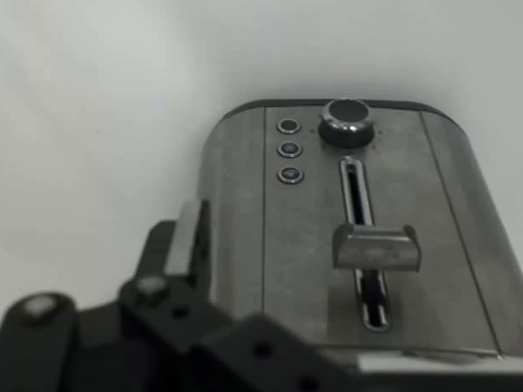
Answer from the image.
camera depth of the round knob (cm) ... 28.1
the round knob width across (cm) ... 2.3
